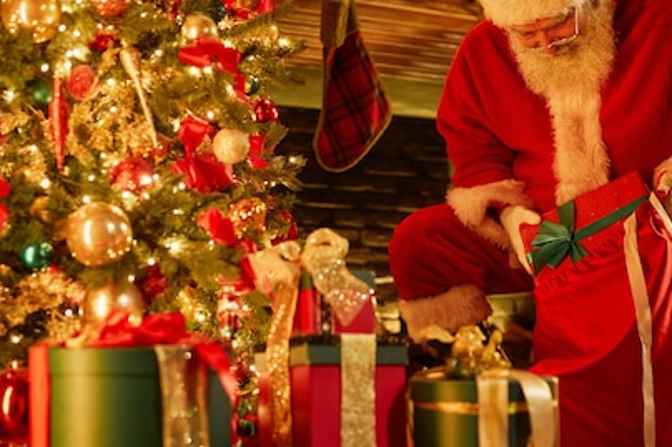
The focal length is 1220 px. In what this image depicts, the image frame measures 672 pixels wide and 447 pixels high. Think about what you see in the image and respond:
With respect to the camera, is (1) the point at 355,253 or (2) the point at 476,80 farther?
(1) the point at 355,253

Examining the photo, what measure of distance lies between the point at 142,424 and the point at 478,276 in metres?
1.36

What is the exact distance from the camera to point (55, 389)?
1.60 m

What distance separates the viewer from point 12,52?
2120 millimetres

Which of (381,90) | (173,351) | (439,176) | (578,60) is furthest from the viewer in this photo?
(439,176)

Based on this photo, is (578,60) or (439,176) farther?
(439,176)

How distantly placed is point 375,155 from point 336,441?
3.00 meters

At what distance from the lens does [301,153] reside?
14.5 feet

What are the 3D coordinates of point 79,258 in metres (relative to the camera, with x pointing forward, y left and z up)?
(1.99, 0.42, -0.06)

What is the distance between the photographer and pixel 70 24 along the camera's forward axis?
7.17 ft

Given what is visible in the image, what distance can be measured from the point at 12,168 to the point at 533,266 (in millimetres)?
1063

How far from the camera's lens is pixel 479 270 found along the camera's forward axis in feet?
9.19

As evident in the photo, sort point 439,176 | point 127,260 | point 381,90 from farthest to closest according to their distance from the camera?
point 439,176 → point 381,90 → point 127,260

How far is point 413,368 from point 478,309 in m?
0.40

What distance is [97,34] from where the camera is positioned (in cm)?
226

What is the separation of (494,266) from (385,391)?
3.17ft

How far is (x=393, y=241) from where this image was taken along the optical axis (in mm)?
2893

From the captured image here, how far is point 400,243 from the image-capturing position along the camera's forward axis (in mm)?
2863

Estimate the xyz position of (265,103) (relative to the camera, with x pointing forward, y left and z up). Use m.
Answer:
(2.94, 0.17, 0.29)

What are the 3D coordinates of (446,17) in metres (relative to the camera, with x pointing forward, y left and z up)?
(4.15, -0.38, 0.70)

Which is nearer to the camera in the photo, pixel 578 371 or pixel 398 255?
pixel 578 371

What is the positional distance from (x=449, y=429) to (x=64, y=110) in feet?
3.09

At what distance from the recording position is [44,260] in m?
2.10
